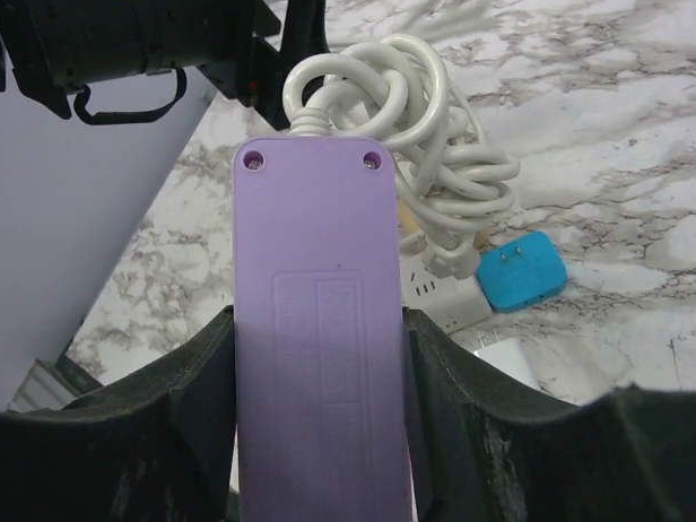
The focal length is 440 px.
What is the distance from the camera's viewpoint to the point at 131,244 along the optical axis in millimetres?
702

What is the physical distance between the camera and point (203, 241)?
0.612 metres

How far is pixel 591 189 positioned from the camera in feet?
1.234

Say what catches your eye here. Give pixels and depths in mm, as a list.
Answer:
- small white adapter (506, 356): 327 mm
- blue two-prong plug (522, 271): 358 mm
- white socket strip (443, 296): 339 mm
- purple power strip (316, 306): 129 mm

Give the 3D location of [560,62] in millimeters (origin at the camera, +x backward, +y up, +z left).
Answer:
(-448, 203, -218)

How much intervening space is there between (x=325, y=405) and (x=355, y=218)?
54 mm

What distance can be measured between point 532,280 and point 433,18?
0.404 m

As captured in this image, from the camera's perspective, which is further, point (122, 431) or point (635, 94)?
point (635, 94)

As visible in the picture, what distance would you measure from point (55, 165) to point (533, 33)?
67.3cm

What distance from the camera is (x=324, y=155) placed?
0.134 meters

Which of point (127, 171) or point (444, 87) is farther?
point (127, 171)

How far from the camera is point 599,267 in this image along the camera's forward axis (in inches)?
13.62

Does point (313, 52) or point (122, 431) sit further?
point (313, 52)

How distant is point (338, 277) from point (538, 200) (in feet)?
1.061

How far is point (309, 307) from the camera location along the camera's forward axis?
0.421ft

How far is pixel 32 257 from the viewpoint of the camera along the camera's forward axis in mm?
656

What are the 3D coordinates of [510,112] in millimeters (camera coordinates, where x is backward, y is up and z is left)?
(-452, 153, -167)

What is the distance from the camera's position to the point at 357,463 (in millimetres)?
122
